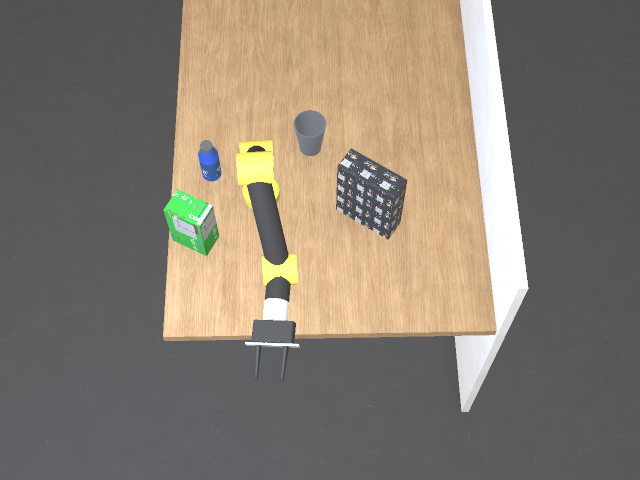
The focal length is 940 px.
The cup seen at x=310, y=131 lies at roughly 2.37 m from the camera.
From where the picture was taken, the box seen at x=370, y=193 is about 2.13 m away.
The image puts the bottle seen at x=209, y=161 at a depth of 2.26 m.
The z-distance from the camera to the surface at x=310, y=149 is 2.34 m.
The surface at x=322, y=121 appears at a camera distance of 2.32 m.
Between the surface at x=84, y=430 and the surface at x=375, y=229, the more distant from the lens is the surface at x=84, y=430.
